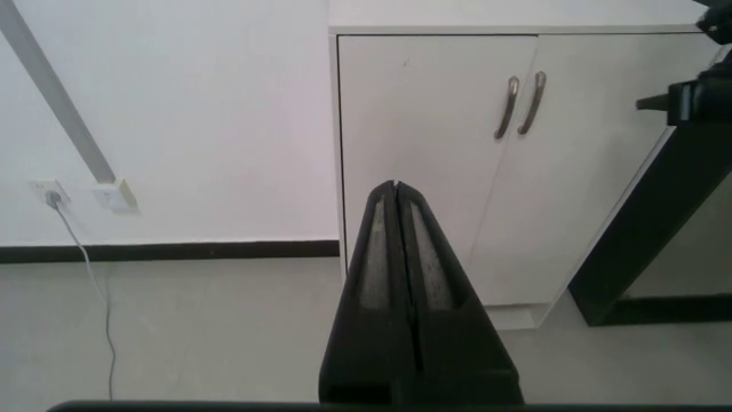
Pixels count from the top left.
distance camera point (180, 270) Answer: I'd estimate 103.9 centimeters.
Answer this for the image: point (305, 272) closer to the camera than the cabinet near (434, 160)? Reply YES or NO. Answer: NO
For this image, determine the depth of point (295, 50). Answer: That's 67.9 centimeters.
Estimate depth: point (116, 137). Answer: Its depth is about 79.0 centimeters.
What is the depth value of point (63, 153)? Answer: Maybe 81.5 centimeters.
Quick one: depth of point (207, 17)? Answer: About 63.9 centimeters from the camera.
